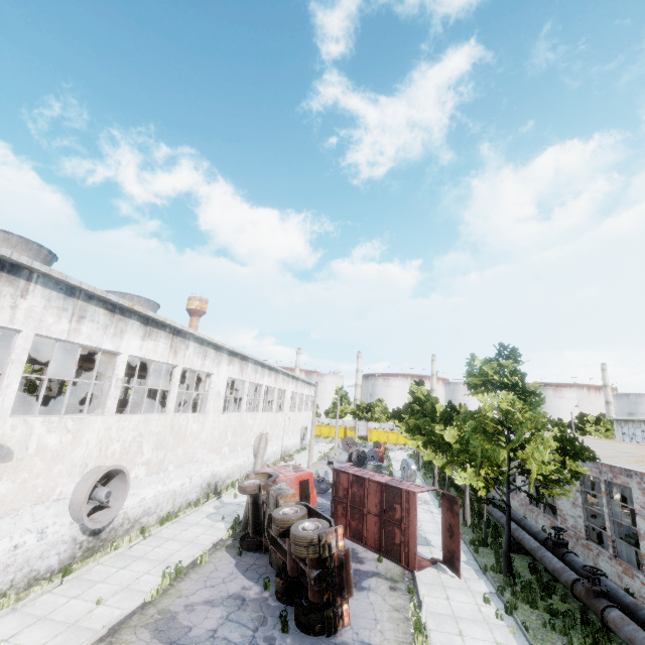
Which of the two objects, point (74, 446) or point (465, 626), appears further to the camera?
point (74, 446)

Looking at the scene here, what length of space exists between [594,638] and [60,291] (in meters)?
20.5

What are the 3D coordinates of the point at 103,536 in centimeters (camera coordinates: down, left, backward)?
(882, 903, -1328)

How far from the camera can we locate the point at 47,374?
11.0 m

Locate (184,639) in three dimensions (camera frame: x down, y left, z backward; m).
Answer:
(8.71, 3.78, -8.87)

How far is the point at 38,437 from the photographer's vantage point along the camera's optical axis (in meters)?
10.6

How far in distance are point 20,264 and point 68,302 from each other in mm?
2011

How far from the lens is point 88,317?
40.2 ft

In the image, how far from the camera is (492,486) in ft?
45.6

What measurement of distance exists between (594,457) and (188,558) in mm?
16906

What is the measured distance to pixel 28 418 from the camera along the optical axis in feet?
33.8

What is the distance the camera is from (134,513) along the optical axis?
589 inches

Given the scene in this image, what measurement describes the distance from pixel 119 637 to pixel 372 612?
7.52 metres

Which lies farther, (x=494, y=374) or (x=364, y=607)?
(x=494, y=374)

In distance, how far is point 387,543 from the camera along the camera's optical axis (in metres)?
14.8

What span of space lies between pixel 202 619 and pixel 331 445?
47447 mm

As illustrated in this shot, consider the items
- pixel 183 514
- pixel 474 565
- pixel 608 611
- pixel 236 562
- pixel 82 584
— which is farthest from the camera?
pixel 183 514

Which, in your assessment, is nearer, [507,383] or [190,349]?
[507,383]

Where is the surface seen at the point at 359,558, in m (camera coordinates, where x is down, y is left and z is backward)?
(10.61, -1.65, -14.48)

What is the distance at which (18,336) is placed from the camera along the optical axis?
1005 cm

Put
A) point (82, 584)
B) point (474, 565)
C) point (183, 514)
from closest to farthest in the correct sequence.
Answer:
point (82, 584) → point (474, 565) → point (183, 514)

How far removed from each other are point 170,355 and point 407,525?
1417 centimetres

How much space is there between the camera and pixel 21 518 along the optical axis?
10195mm
